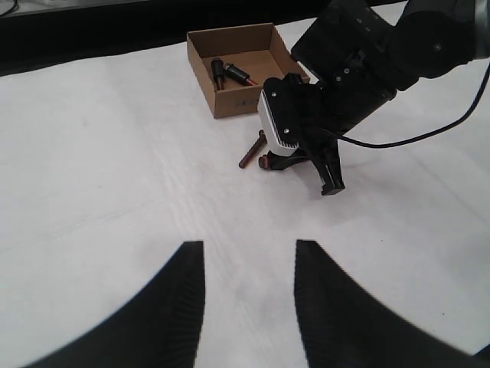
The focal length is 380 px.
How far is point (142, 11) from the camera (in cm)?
61.0
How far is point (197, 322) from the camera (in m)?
0.107
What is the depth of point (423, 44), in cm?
28.4
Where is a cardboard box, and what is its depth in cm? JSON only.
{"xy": [230, 103], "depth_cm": 52.4}
